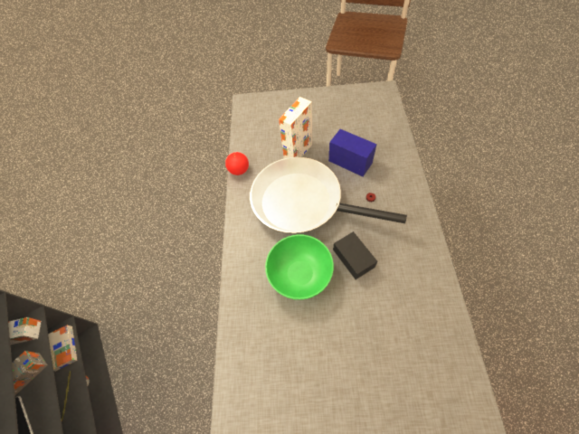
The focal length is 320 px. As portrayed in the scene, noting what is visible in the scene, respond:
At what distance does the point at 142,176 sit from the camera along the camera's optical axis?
2.108 metres

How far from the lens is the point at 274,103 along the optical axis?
108.9cm

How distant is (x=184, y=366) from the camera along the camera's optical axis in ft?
4.978

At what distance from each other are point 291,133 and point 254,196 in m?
0.193

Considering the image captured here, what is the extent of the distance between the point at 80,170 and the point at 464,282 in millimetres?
2448

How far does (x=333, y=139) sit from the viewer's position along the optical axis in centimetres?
87.9

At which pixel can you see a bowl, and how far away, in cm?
[298, 267], 78.9 cm

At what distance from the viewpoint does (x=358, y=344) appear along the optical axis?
696 millimetres

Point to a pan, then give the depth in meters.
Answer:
[303,196], 0.890 meters

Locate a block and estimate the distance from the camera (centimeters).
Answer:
(351, 152), 85.8 centimeters

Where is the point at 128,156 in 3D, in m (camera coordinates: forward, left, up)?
(2.203, 1.102, 0.413)

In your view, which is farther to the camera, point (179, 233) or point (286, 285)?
point (179, 233)

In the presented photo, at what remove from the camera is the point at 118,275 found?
1773mm

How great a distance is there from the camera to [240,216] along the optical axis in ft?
2.878

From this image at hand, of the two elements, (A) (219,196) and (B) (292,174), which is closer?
(B) (292,174)

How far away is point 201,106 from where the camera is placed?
2405 millimetres

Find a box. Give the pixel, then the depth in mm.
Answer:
(355, 255), 754 mm

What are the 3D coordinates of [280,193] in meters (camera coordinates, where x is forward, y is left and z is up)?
(0.900, 0.024, 0.065)

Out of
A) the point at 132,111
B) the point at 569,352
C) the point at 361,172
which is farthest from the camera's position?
the point at 132,111

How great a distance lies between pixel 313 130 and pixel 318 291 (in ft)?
1.761

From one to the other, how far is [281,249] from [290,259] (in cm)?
3.8
